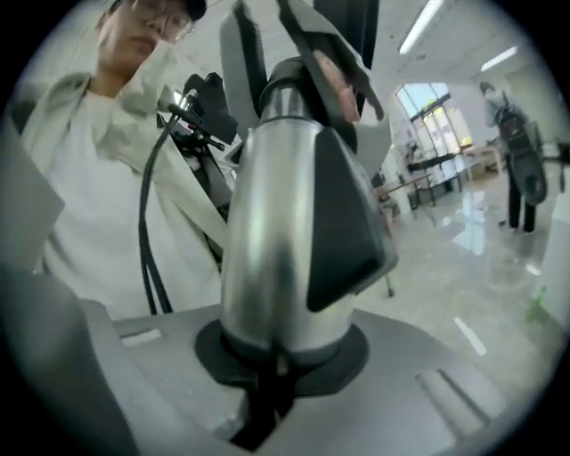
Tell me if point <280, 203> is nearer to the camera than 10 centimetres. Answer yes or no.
yes
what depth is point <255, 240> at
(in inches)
2.9 inches
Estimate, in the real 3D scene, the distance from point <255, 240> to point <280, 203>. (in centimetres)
2.5 centimetres
